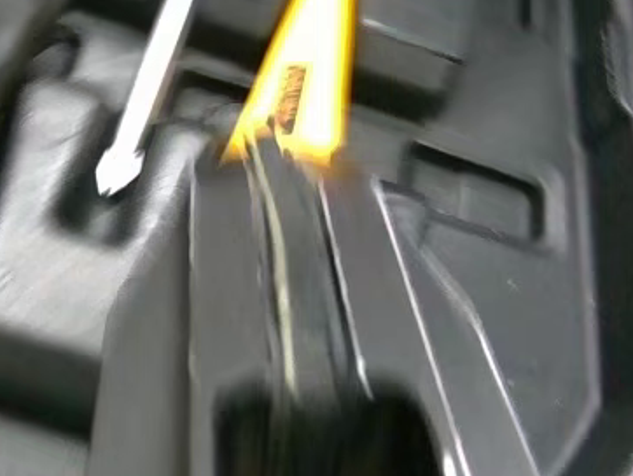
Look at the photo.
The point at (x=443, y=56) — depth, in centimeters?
11.9 cm
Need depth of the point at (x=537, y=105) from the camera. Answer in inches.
5.2 in
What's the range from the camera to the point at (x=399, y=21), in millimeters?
118 mm
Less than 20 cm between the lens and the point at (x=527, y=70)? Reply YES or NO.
YES
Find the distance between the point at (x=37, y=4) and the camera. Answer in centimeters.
9.5 cm
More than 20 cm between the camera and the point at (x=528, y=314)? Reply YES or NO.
NO
